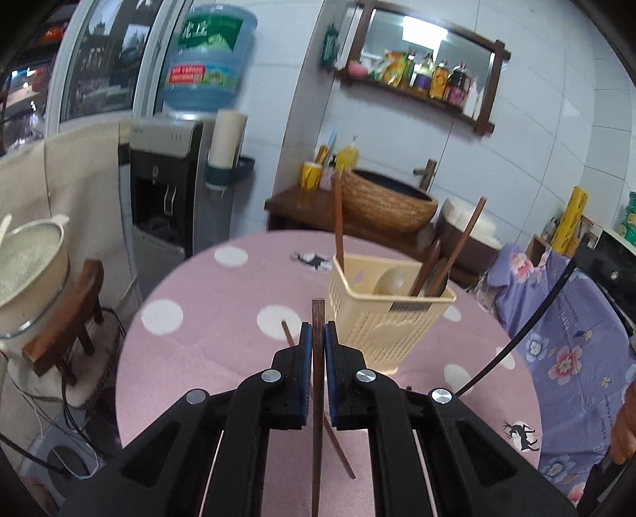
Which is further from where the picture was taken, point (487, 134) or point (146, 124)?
point (487, 134)

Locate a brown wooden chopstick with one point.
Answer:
(317,418)

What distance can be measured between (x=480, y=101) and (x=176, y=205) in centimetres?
129.0

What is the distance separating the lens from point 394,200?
713 mm

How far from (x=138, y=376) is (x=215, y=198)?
0.60m

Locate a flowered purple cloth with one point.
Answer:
(576, 318)

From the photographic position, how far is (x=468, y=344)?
0.42 meters

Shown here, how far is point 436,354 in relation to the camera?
0.38 metres

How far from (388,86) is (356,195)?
0.56 metres

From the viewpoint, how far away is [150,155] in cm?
57.2

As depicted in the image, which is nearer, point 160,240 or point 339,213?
point 339,213

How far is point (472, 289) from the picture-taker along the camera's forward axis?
73.7cm

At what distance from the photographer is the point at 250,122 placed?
0.73 m

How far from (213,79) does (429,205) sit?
797mm

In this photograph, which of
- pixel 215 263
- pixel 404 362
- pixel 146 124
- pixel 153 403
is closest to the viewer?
pixel 153 403

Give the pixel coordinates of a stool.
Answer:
(66, 318)

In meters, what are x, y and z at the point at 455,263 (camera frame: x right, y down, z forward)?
(0.450, -0.010, 0.713)

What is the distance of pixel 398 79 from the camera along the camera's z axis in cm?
76.8

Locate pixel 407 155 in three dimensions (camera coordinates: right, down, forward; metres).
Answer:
(0.413, -0.519, 1.000)

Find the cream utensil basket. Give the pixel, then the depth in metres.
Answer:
(382,318), 0.238 metres

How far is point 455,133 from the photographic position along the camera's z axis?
879mm
